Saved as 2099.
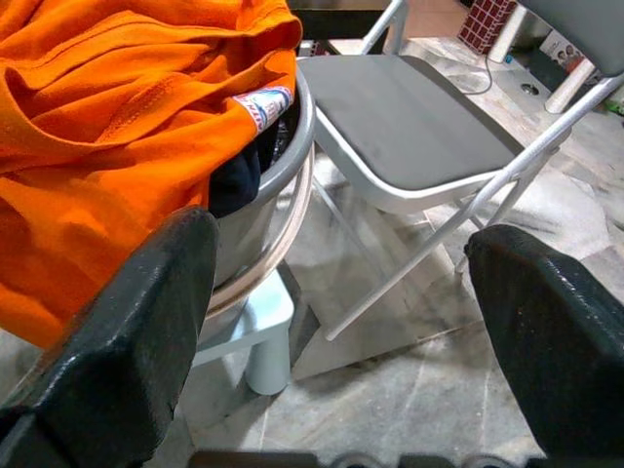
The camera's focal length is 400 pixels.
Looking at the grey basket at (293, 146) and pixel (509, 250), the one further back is the grey basket at (293, 146).
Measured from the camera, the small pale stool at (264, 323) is 56.5 centimetres away.
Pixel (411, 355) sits 88.2 centimetres from the camera.
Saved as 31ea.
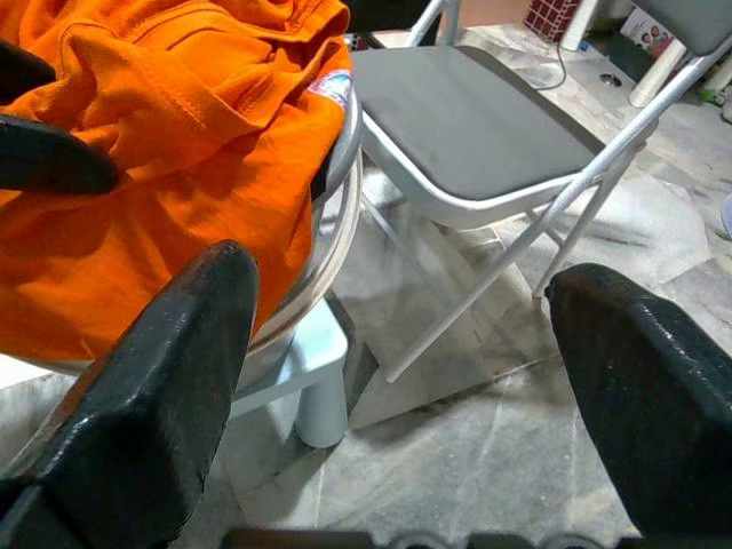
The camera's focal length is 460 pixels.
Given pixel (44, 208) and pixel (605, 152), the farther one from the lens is pixel (605, 152).
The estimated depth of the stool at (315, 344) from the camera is 58.6 centimetres.
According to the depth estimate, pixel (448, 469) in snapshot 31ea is 79.9 centimetres from the camera.
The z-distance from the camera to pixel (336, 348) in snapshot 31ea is 58.9 centimetres.
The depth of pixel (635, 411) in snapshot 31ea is 7.2 centimetres.
